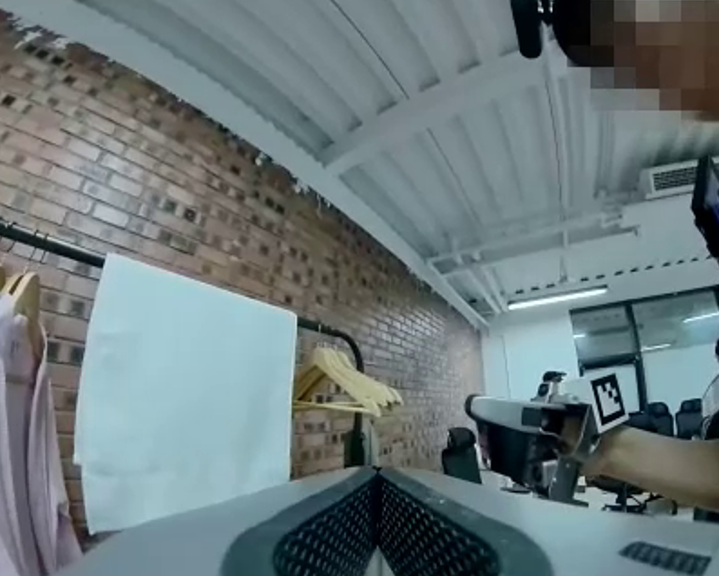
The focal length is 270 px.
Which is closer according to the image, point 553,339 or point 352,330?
point 352,330

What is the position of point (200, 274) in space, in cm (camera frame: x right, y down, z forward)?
(-55.6, -6.0, 90.0)

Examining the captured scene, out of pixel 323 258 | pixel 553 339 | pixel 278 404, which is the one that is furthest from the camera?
pixel 553 339

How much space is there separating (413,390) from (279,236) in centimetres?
142.9

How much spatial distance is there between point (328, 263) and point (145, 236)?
87.9 centimetres

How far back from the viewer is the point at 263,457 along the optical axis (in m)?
0.472

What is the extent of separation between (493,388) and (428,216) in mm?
2696

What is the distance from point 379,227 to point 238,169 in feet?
3.734

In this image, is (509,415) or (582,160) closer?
(509,415)

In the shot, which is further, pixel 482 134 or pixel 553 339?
pixel 553 339

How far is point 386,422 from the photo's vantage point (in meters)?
1.543

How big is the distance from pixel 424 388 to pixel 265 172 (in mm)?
1851

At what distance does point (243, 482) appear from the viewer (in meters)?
0.420

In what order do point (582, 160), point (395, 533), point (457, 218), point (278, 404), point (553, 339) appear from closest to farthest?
point (395, 533) < point (278, 404) < point (582, 160) < point (457, 218) < point (553, 339)

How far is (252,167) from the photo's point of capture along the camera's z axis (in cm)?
120.5

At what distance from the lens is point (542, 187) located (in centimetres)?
193.3

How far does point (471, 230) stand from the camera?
2.537m

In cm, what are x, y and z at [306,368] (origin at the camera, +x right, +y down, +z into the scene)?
(-14.5, 21.8, 71.9)

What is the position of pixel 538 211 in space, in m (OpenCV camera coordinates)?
(1.572, -0.733, 2.179)

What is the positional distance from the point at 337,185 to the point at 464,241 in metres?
1.522

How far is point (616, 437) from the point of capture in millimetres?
202

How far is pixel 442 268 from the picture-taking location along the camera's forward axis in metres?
2.649

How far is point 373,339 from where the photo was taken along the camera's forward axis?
1654mm
